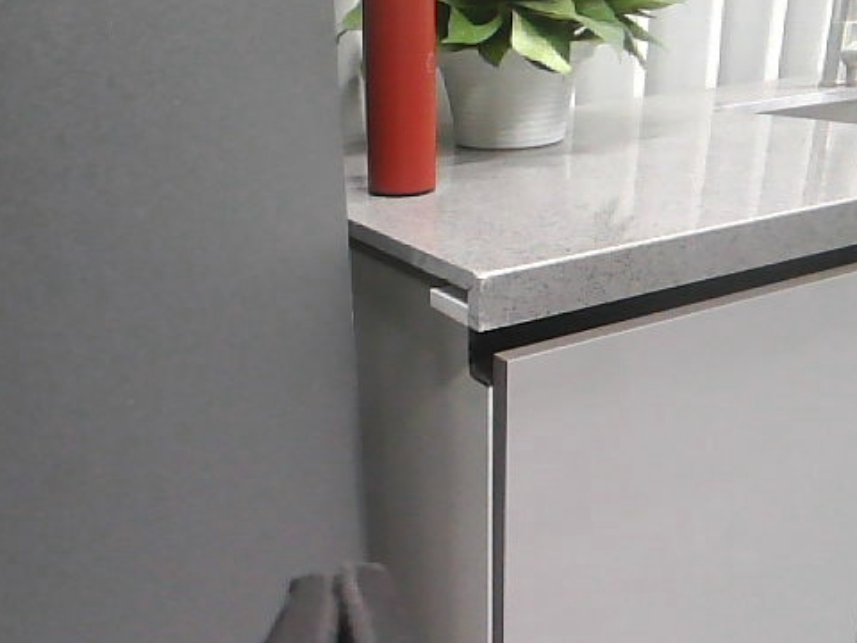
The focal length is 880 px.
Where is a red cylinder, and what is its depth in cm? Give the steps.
Position in the image: (400, 77)
Opposite edges: (366, 87), (436, 87)
Size in pixels = 436 - 366 = 70 px
True size ≈ 6.8 cm
Distance = focal length × true size / size in pixels = 880 × 6.8 / 70 = 85.5 cm
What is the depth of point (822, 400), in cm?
93.3
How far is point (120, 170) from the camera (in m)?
0.530
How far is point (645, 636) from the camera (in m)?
0.928
